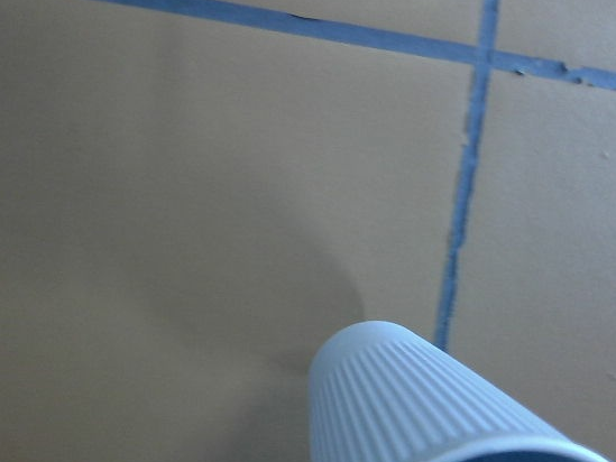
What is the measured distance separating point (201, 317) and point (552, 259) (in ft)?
0.60

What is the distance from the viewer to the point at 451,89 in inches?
10.53

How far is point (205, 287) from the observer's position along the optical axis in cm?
25.0

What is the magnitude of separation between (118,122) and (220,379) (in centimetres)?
13.2

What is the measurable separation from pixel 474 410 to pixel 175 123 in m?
0.18

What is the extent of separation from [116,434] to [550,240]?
24.0 centimetres

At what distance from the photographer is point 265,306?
0.835ft

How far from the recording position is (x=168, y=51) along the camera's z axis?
0.24 metres

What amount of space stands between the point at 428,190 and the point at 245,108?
10.0cm

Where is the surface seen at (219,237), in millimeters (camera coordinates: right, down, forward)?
(-43, 3, 250)

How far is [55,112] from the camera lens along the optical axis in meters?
0.24

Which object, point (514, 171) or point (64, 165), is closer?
point (64, 165)

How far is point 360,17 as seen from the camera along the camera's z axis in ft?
0.85

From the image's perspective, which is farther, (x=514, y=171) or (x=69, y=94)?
(x=514, y=171)

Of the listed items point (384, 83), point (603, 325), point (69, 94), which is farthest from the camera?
point (603, 325)

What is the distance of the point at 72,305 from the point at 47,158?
0.07 m

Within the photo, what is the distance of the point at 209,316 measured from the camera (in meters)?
0.25

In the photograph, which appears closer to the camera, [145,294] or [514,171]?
[145,294]

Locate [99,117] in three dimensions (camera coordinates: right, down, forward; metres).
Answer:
(-0.097, -0.053, 0.240)

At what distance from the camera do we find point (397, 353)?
0.688 ft

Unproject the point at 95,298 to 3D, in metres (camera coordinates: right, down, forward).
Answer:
(-0.100, 0.032, 0.242)

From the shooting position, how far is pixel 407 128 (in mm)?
264

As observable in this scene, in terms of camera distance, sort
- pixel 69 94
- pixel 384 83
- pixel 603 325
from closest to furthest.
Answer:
pixel 69 94 < pixel 384 83 < pixel 603 325
